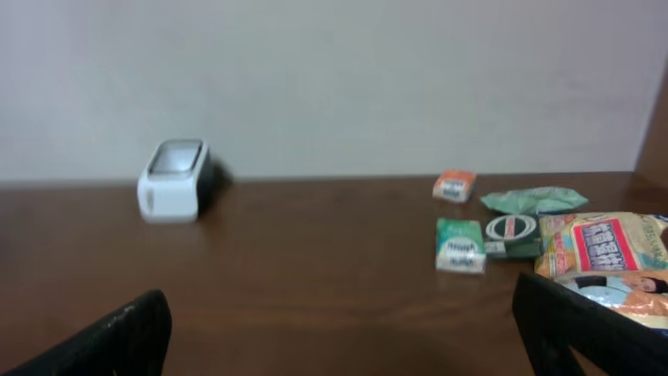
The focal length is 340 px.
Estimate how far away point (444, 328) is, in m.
0.317
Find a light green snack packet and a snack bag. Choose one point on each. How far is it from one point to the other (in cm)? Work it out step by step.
Light green snack packet: at (546, 198), depth ≈ 49.4 cm
Snack bag: at (609, 241), depth ≈ 35.5 cm
Offset in the image plane ≈ 4.6 cm
Depth offset = 49.4 - 35.5 = 13.9 cm
Straight-line distance = √(offset in the image plane² + depth offset²) = √(4.6² + 13.9²) = 14.6 cm
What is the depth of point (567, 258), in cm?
36.4
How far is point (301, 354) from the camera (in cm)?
29.5
